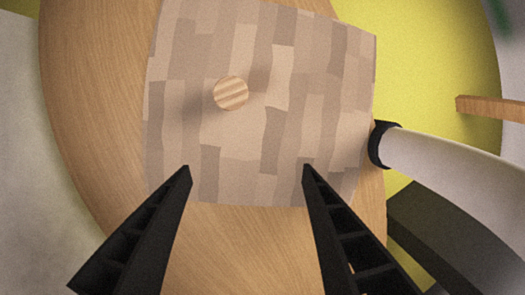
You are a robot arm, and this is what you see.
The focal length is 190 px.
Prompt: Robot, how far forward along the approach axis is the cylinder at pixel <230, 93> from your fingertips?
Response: About 10.4 cm along the axis.

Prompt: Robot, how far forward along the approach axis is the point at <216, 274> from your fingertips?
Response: About 6.7 cm along the axis.

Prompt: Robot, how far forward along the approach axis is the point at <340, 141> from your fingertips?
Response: About 16.4 cm along the axis.

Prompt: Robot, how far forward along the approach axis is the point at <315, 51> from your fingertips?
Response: About 19.8 cm along the axis.

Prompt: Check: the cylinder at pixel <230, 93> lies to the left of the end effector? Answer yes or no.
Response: Yes

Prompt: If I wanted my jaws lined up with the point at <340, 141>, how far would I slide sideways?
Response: Maybe 14.0 cm right.

